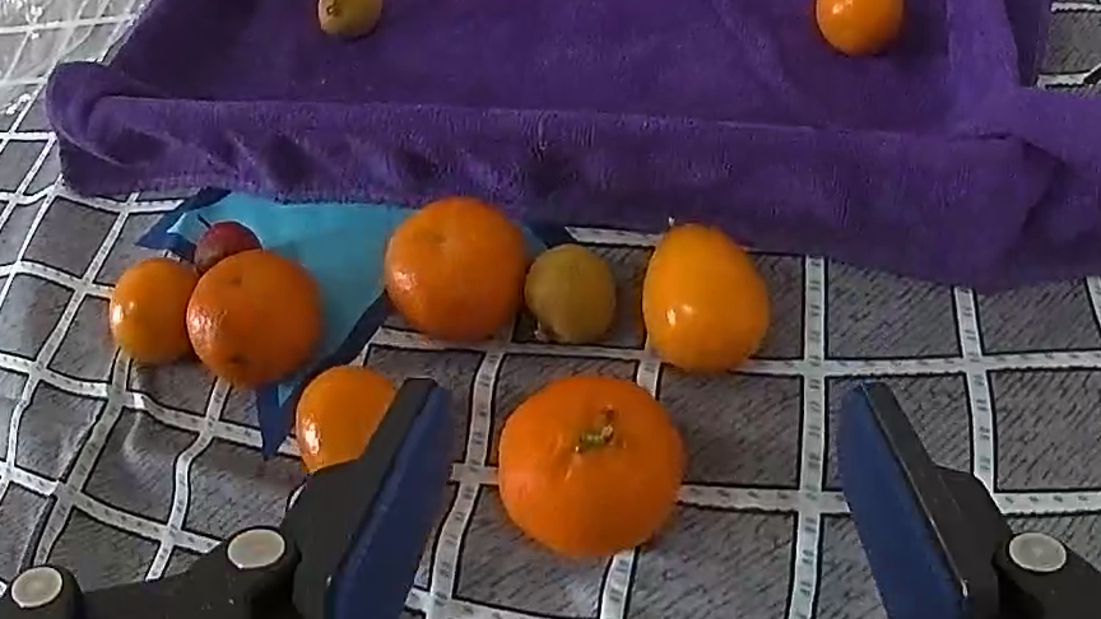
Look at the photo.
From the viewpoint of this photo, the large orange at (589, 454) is 155 millimeters away.
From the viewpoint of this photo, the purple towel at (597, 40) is 283 millimeters away.
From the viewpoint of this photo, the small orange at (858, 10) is 251 millimeters away.
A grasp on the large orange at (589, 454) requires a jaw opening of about 40 millimeters.
